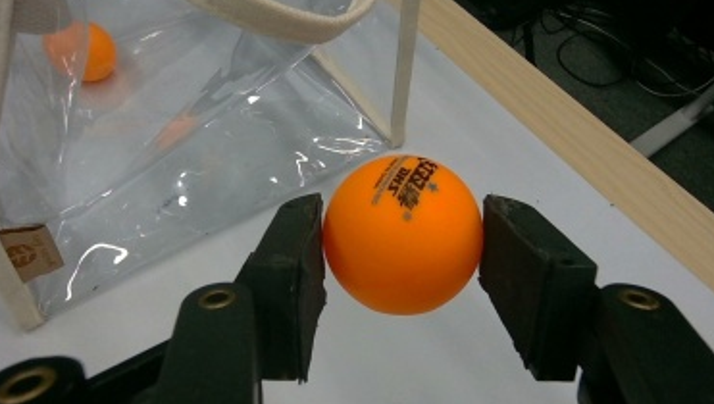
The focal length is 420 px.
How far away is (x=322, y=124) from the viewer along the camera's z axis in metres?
0.31

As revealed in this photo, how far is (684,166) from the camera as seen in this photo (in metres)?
1.23

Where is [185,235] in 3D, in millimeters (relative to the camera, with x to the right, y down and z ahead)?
(-102, 20, 253)

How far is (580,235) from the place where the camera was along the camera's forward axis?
28.6 cm

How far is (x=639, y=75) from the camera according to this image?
4.697 feet

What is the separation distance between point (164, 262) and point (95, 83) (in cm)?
15.9

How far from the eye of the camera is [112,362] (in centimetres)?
21.1

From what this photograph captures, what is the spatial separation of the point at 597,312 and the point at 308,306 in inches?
1.93

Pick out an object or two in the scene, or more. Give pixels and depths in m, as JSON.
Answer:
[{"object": "ball", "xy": [403, 233], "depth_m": 0.083}]

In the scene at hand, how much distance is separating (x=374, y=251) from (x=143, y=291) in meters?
0.20

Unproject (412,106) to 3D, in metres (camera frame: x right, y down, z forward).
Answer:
(0.045, -0.077, 0.335)

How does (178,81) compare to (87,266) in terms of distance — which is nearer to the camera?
(87,266)

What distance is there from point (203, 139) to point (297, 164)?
6.8 cm

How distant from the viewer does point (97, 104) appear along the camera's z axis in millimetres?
297

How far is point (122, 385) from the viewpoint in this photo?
2.48 inches

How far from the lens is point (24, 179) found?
10.09 inches

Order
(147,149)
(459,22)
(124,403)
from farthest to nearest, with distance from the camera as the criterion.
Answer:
1. (459,22)
2. (147,149)
3. (124,403)

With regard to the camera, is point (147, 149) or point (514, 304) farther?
point (147, 149)
